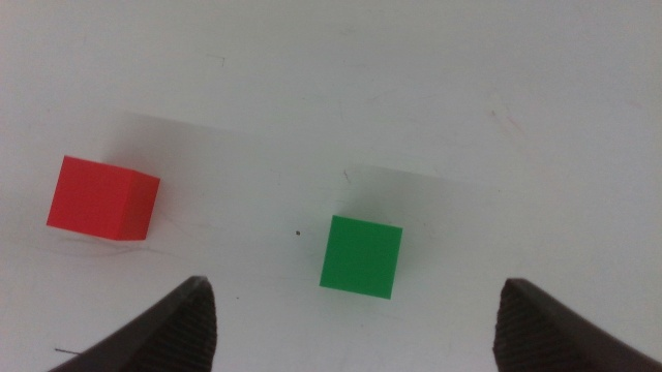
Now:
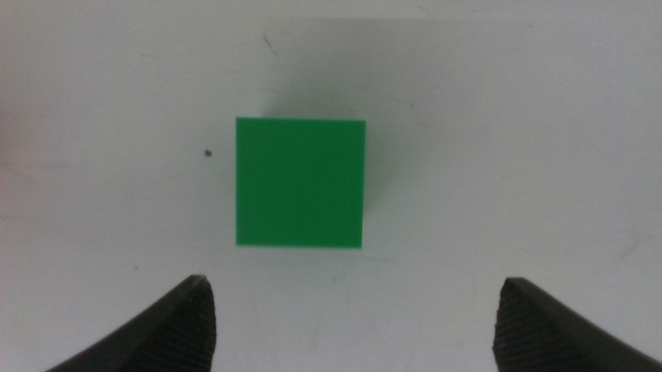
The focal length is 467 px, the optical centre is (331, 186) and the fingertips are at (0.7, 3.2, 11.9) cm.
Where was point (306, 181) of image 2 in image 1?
[365, 256]
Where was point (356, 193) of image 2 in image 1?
[392, 267]
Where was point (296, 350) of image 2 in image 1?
[329, 370]
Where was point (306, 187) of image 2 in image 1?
[365, 259]
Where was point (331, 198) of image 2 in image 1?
[378, 268]
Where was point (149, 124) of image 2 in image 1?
[266, 210]
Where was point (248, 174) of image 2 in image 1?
[334, 247]
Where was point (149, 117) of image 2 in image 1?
[267, 206]
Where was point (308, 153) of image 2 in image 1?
[369, 241]
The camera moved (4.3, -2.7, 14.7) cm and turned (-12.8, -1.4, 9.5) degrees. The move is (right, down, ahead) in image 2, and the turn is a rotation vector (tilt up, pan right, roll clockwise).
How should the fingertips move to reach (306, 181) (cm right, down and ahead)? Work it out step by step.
In image 1: (365, 256)
Lens distortion: small
Without the rotation = (365, 256) rotated by (12.8, 1.4, -9.5) degrees = (379, 144)
Disparity in x = 379 - 306 = 73 px
Pixels from centre = 379 - 331 = 48 px
Depth = (focal length × move right - pixels from centre × move ahead) / disparity = (467 × 4.3 - 48 × 14.7) / 73 = (2008.1 - 705.6) / 73 = 1302.5 / 73 = 17.8 cm
Right of the camera = (x - centre x) × depth / focal length = (306 - 331) × 17.8 / 467 = -1.0 cm
Down from the camera = (y - centre y) × depth / focal length = (181 - 186) × 17.8 / 467 = -0.2 cm
Offset = (right, down, depth) - fingertips = (-1.0, -0.2, 17.8) - (0.7, 3.2, 11.9) = (-1.7, -3.4, 5.9) cm
Is that point where the fingertips would close? no
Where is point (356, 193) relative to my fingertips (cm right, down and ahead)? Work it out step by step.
In image 1: (392, 267)
Lens distortion: small
Without the rotation = (392, 267) rotated by (12.8, 1.4, -9.5) degrees = (407, 150)
Disparity in x = 407 - 356 = 51 px
Pixels from centre = 407 - 331 = 76 px
Depth = (focal length × move right - pixels from centre × move ahead) / disparity = (467 × 4.3 - 76 × 14.7) / 51 = (2008.1 - 1117.2) / 51 = 890.9 / 51 = 17.5 cm
Right of the camera = (x - centre x) × depth / focal length = (356 - 331) × 17.5 / 467 = 0.9 cm
Down from the camera = (y - centre y) × depth / focal length = (193 - 186) × 17.5 / 467 = 0.3 cm
Offset = (right, down, depth) - fingertips = (0.9, 0.3, 17.5) - (0.7, 3.2, 11.9) = (0.2, -2.9, 5.6) cm
Is that point where the fingertips would close? no
